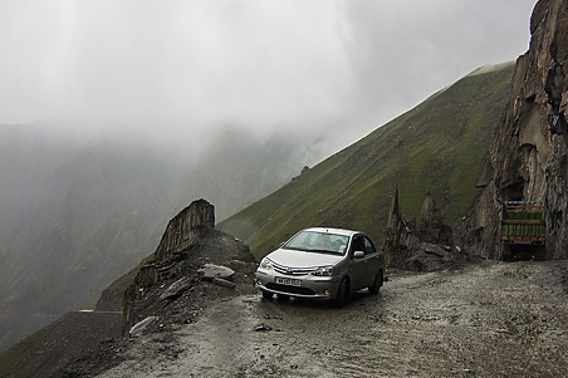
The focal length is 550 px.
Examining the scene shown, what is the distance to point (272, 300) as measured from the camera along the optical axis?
603 inches

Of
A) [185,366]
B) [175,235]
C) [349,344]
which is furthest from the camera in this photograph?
[175,235]

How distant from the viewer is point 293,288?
14.5 m

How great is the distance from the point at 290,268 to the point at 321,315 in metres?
1.64

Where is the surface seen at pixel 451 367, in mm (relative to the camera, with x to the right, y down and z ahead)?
(2928, 3119, 9120)

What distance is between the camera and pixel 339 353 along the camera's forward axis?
10182 millimetres

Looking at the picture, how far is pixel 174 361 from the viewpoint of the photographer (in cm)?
957

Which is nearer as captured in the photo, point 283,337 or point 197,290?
point 283,337

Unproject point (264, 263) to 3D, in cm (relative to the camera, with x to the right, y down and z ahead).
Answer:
(-51, 210, 1536)

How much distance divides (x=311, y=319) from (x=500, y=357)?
4.86 meters

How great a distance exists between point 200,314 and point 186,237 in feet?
41.0

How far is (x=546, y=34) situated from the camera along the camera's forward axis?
44951 millimetres

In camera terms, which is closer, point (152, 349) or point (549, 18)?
point (152, 349)

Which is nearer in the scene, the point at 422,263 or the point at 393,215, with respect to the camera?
the point at 422,263

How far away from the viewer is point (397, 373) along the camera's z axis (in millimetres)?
8780

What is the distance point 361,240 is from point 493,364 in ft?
25.3

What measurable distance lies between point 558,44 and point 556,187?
1069 centimetres

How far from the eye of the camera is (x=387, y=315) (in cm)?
1412

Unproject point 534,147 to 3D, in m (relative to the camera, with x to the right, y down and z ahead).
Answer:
(24.31, -4.02, 51.08)

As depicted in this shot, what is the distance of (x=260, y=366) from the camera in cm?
930

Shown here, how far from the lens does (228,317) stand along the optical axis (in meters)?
13.3

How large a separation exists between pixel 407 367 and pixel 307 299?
21.4ft

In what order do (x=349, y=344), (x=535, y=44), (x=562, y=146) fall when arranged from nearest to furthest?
(x=349, y=344)
(x=562, y=146)
(x=535, y=44)
